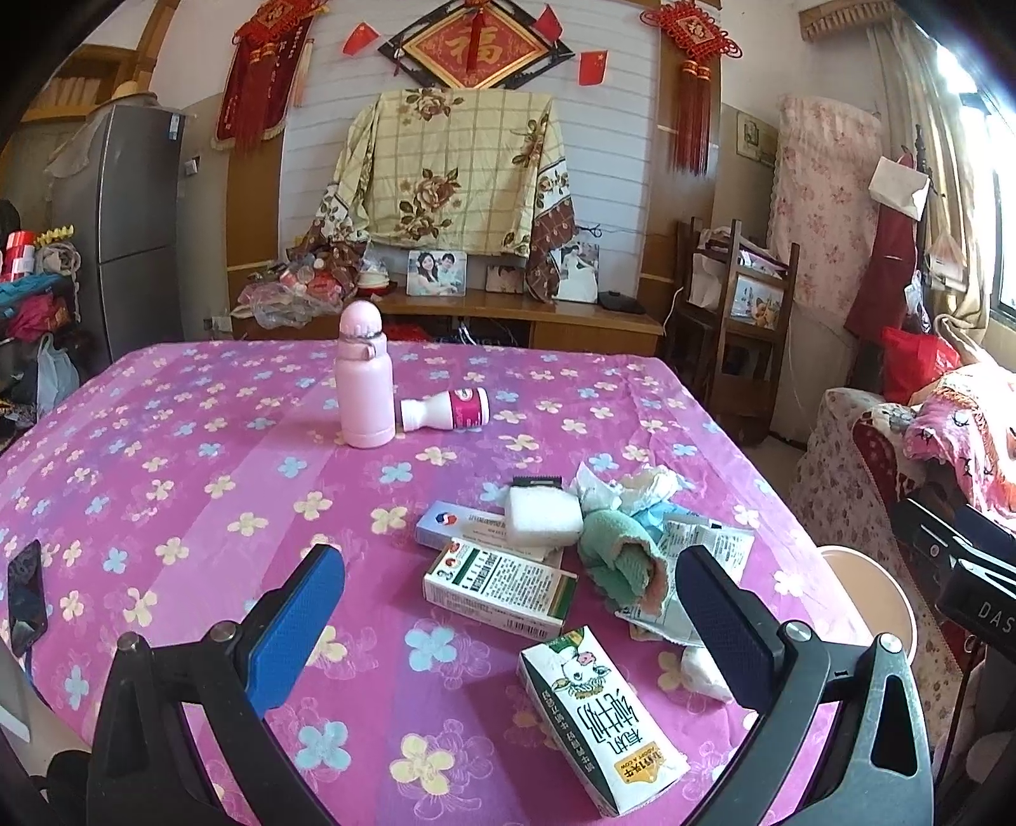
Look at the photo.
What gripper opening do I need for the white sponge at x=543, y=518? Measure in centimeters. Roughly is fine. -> 6 centimeters.
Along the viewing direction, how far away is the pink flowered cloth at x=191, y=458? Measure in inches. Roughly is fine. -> 15 inches.
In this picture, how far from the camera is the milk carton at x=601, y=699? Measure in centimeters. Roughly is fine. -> 18 centimeters.
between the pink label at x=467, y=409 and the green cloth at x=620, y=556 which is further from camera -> The pink label.
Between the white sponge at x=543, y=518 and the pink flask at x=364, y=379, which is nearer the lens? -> The white sponge.
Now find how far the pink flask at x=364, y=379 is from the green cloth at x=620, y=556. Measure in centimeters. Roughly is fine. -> 32 centimeters.
